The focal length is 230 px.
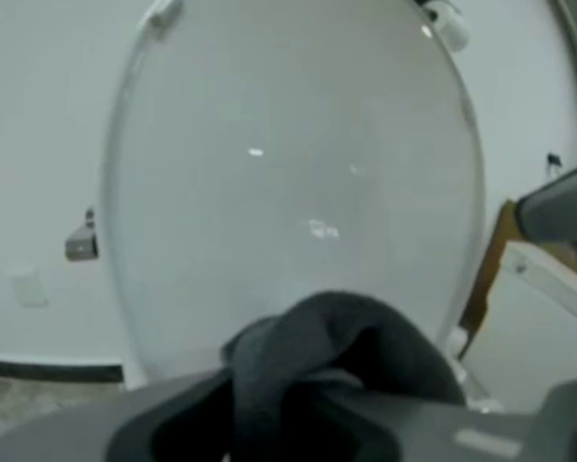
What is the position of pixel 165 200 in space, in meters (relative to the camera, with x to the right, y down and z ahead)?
(-0.078, -0.021, 0.131)

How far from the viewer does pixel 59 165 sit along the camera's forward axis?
10.96 inches

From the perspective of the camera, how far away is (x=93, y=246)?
109mm

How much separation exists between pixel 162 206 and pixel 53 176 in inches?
15.20

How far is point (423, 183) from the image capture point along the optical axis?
22.5 centimetres

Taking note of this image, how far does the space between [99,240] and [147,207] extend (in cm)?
4.0

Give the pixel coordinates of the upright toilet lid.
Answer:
(288, 129)

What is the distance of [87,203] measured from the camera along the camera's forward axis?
0.321m

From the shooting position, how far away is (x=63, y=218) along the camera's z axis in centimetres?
30.5

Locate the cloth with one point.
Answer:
[340, 339]

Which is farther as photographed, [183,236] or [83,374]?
[83,374]

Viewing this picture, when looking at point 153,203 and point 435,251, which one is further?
point 435,251

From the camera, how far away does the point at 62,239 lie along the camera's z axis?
0.312 m

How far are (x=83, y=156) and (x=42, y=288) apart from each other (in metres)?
0.320

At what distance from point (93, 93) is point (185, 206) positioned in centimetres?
37.2

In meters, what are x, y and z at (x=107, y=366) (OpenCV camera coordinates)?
(-0.482, 0.366, 0.418)

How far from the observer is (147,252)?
0.125 metres

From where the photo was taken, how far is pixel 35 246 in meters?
0.286
